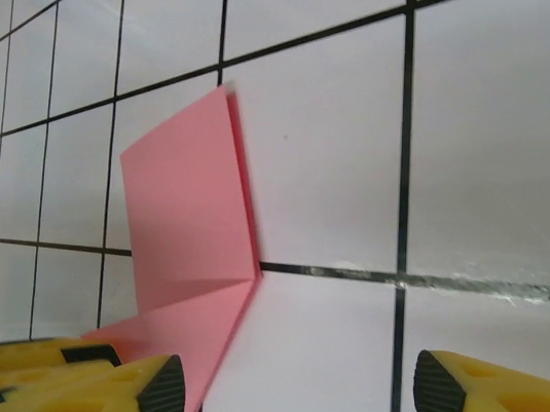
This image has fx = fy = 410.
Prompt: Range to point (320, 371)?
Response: 15.7 cm

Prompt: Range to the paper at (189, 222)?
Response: 21.5 cm

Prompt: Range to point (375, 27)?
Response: 15.9 cm

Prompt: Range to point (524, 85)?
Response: 12.4 cm

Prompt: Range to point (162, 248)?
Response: 22.7 cm

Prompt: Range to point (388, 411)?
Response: 13.9 cm

